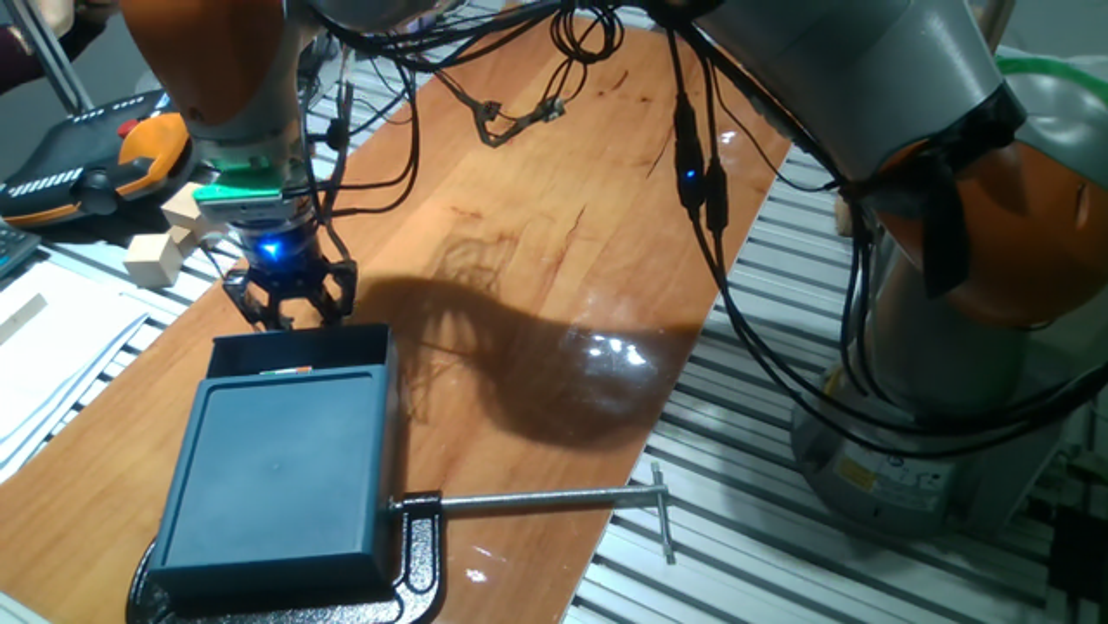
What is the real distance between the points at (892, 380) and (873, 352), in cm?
2.9
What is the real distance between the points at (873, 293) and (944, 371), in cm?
8.9
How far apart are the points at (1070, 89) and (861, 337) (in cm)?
24.6
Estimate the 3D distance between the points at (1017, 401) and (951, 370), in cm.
6.4
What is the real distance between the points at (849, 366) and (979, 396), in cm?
10.6
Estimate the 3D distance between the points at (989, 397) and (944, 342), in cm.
5.6
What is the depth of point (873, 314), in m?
0.69
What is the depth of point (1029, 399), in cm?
67.2
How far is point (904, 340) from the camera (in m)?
0.67
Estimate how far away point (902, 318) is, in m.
0.68
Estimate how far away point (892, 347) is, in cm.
67.7
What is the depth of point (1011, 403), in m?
0.66
